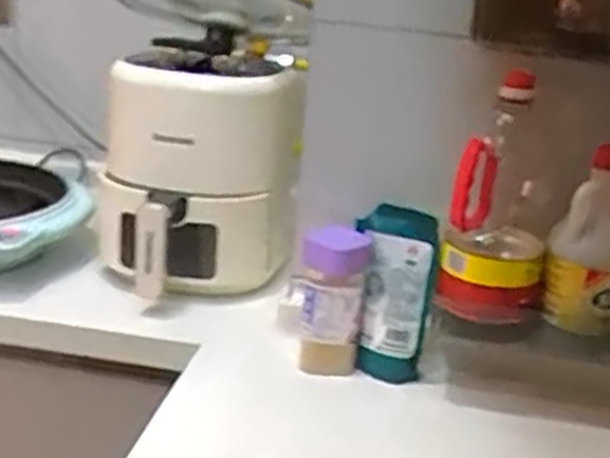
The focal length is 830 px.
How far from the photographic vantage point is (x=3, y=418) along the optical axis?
3.530 feet

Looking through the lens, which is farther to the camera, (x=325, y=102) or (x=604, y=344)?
(x=325, y=102)

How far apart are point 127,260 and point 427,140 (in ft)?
1.396

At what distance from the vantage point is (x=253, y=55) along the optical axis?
4.309 ft

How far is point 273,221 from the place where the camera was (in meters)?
1.061

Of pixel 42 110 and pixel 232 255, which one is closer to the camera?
pixel 232 255

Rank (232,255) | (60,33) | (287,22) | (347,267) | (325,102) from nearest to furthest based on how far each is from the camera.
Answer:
(347,267) → (325,102) → (232,255) → (287,22) → (60,33)

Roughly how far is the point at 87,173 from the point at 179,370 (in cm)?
55.7

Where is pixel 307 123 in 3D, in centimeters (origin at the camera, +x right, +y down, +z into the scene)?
(0.3, -12.7, 99.1)

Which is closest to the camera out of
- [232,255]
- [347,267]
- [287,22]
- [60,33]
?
[347,267]

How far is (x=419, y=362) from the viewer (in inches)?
36.67

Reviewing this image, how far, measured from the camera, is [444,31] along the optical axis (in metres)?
0.807

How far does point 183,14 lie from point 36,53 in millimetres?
428

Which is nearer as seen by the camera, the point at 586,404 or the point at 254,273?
the point at 586,404

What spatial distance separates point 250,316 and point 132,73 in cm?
34.1

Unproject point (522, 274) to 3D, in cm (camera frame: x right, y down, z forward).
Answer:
(21.7, 4.5, 81.5)

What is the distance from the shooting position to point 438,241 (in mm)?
852

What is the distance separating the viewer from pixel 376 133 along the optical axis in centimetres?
91.7

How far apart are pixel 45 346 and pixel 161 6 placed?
18.12 inches

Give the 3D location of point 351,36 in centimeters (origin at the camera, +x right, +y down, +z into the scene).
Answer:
(5.1, -21.2, 90.9)

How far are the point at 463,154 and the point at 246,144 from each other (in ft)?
1.012

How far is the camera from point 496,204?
2.841 feet

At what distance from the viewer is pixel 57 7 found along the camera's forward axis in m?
1.374
